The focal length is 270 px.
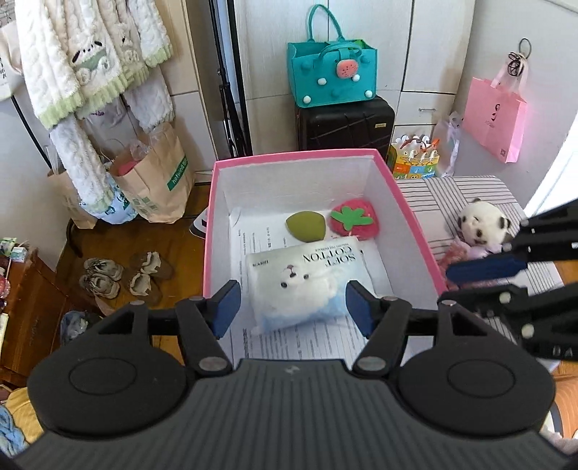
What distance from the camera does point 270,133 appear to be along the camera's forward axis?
3.680 ft

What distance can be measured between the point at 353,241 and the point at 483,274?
185mm

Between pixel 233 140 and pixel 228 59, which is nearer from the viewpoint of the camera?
pixel 228 59

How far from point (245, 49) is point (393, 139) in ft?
2.75

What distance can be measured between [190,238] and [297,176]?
0.98 metres

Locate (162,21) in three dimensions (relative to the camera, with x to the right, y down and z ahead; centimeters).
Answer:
(-48.8, -76.6, 72.4)

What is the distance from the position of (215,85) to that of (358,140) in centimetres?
71.8

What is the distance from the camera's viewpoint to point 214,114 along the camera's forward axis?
117.3 cm

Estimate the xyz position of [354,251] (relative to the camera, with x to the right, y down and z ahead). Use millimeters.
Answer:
(74, 34, 310)

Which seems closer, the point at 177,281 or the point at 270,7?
the point at 270,7

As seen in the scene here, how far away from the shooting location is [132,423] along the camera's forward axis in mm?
33

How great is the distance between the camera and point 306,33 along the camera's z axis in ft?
2.62

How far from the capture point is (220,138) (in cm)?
128.5

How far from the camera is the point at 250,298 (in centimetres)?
31.5

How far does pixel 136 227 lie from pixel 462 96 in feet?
5.85

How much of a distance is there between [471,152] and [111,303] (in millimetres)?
1801

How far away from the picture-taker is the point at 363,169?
0.34 meters

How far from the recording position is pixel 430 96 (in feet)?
3.49

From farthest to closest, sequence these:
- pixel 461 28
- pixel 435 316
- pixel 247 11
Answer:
pixel 461 28, pixel 247 11, pixel 435 316

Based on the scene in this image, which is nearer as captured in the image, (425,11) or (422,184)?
(422,184)

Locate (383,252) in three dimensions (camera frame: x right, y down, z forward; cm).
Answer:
(12.0, 3.8, 33.4)

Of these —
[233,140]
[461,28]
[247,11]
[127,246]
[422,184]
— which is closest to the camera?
[422,184]

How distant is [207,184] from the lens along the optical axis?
1394 mm
